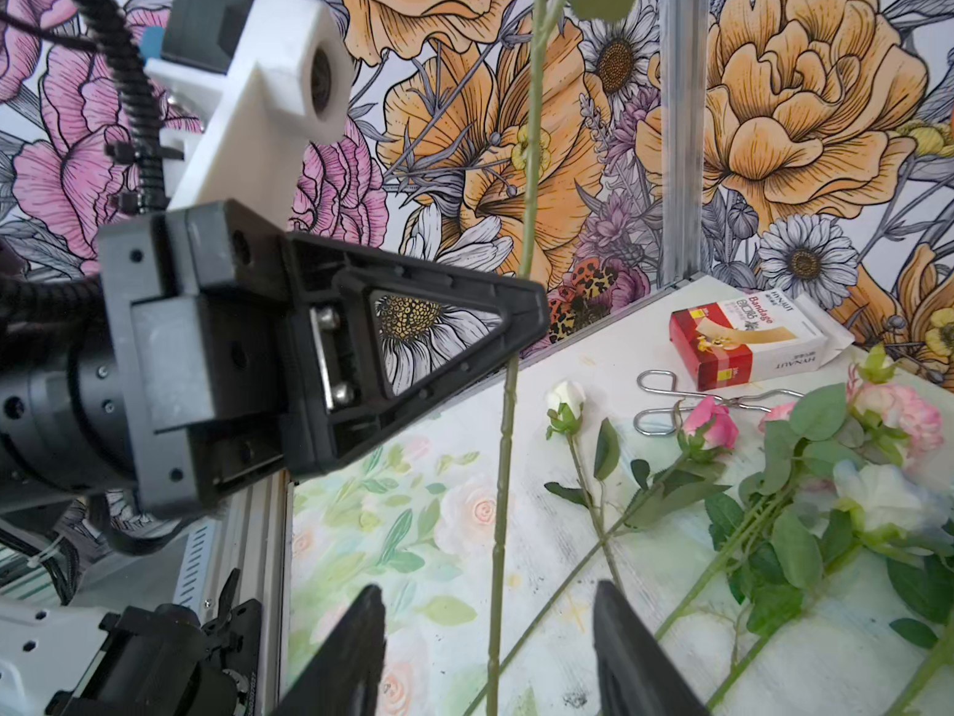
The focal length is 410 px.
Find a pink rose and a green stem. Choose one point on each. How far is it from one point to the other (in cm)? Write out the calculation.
Pink rose: at (724, 432), depth ≈ 41.5 cm
Green stem: at (572, 440), depth ≈ 49.8 cm
Gap in the image plane ≈ 13.8 cm
Depth gap = 49.8 − 41.5 = 8.3 cm
Total distance = √(gap in the image plane² + depth gap²) = √(13.8² + 8.3²) = 16.1 cm
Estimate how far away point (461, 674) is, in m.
0.35
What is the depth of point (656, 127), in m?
0.57
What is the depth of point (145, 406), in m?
0.09
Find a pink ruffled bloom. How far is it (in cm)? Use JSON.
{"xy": [339, 206], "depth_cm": 48.2}
